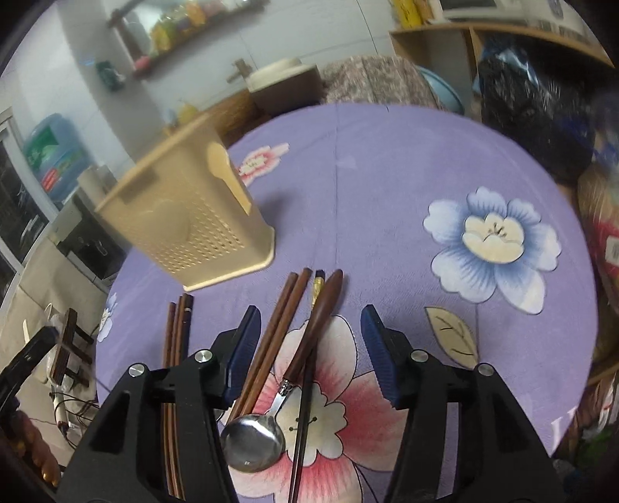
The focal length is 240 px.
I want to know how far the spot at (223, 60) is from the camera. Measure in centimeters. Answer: approx. 83.1 cm
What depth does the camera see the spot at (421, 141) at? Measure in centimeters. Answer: approx. 29.7 cm
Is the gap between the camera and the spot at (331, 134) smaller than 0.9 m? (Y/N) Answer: Y
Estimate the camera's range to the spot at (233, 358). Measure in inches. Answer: approx. 3.1 in
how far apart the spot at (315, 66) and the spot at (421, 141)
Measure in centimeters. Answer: approx. 55.0 cm
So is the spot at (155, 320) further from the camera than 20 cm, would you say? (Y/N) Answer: Y
